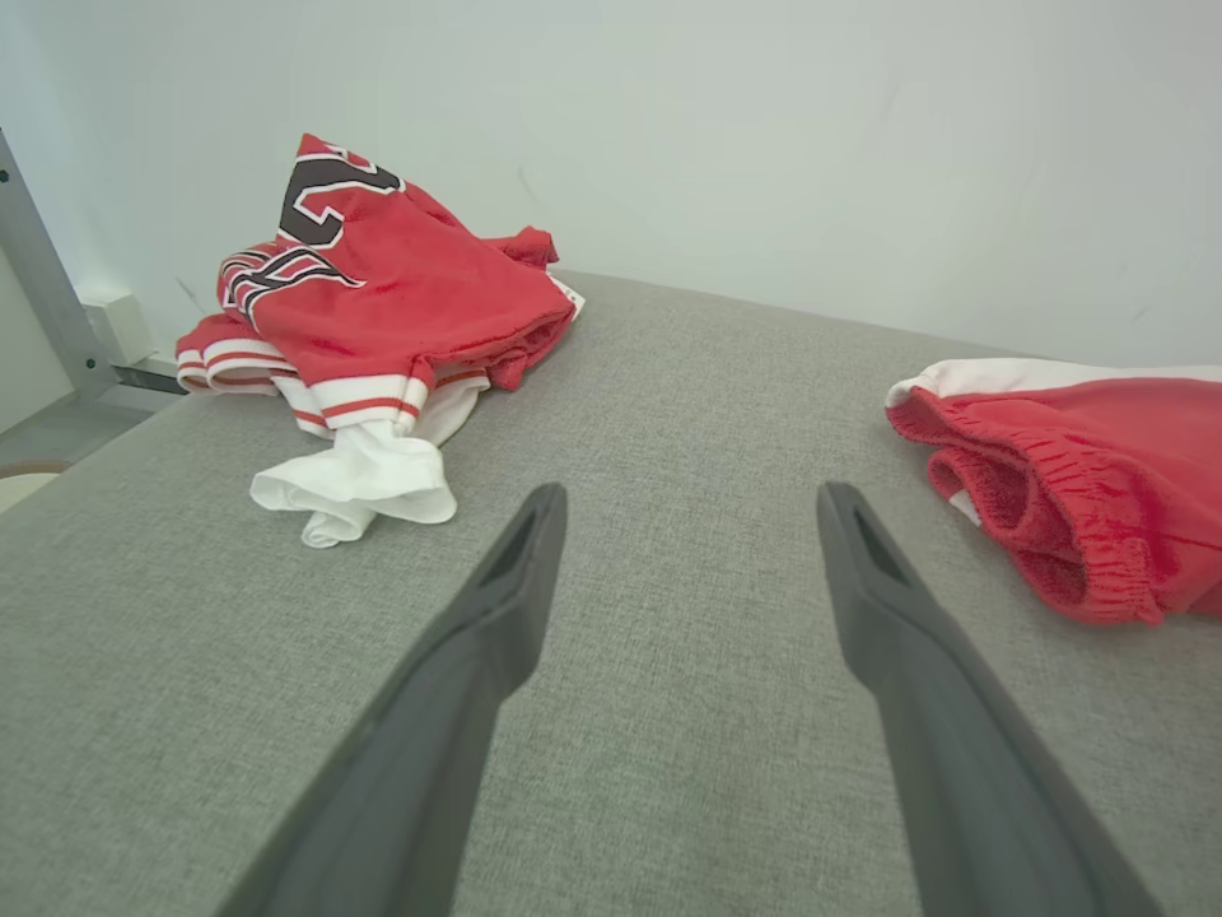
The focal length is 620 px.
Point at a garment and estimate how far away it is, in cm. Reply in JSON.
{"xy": [392, 313], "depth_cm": 27.3}
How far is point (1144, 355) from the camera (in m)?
0.557
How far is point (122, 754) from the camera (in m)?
0.166
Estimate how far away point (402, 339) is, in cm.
25.1
